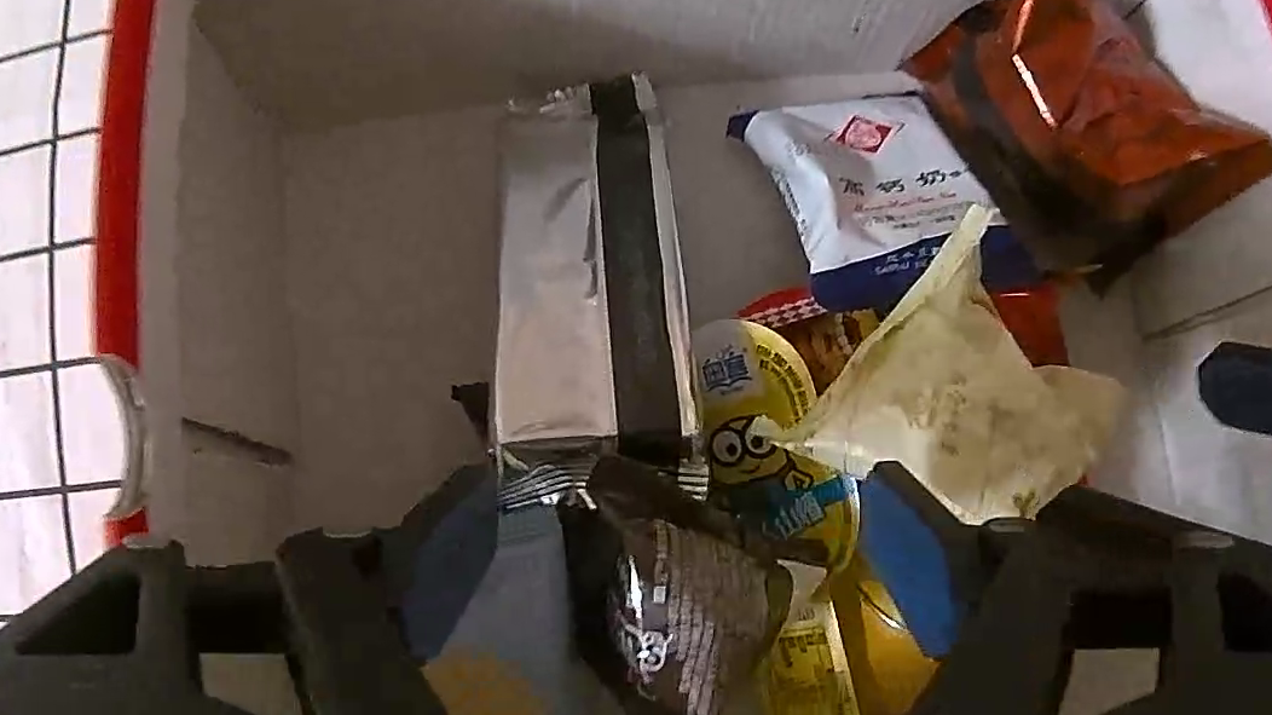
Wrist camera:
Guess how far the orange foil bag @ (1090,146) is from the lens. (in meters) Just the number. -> 0.215
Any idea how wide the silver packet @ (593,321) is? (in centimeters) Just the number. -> 4.4
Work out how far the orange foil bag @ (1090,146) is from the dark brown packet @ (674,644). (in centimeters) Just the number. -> 15.7
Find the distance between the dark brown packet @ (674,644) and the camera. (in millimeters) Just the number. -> 170
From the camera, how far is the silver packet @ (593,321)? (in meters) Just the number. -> 0.209
